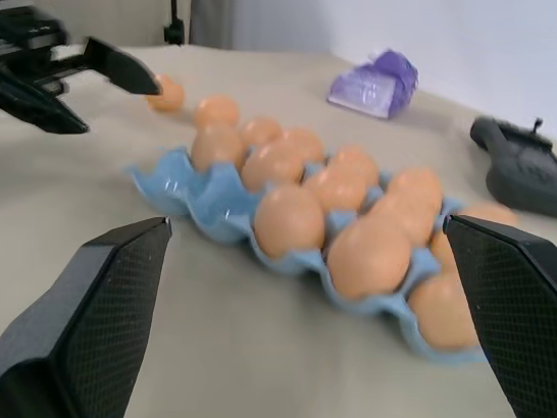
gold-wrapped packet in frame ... No
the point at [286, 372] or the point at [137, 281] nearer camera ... point at [137, 281]
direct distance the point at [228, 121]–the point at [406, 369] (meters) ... 0.289
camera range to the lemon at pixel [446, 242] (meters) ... Not visible
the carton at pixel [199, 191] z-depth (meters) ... 0.272
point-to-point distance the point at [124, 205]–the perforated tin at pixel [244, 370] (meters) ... Not in frame
